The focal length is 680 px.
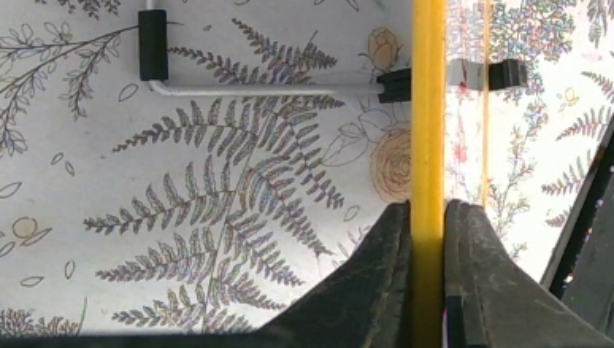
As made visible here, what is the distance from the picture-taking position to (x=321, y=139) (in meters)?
0.308

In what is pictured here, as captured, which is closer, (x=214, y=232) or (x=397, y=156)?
(x=214, y=232)

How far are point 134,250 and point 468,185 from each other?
16.0 centimetres

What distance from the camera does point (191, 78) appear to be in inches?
11.13

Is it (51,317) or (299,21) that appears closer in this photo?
(51,317)

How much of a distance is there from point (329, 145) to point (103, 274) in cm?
10.3

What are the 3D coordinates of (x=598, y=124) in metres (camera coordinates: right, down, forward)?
(0.173, -0.029, 0.381)

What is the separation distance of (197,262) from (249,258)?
0.071 ft

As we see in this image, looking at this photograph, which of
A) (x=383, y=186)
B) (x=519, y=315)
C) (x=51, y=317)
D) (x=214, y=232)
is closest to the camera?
(x=519, y=315)

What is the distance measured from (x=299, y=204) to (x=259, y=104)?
1.86 inches

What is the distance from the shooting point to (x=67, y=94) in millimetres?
265

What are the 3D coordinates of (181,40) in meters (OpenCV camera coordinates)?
(-0.047, -0.053, 0.280)

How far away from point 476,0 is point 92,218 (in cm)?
20.1

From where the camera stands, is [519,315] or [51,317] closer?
[519,315]

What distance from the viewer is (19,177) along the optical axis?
26.2 cm

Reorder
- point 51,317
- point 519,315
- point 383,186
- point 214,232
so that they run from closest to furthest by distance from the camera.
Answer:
point 519,315 → point 51,317 → point 214,232 → point 383,186

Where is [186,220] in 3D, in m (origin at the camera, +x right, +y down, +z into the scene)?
(-0.046, 0.018, 0.288)

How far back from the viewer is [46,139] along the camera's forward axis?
26.5 centimetres

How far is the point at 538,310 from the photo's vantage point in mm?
81

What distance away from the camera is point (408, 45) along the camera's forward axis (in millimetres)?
321

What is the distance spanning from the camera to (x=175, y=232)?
11.27 inches

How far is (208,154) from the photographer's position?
0.946 feet
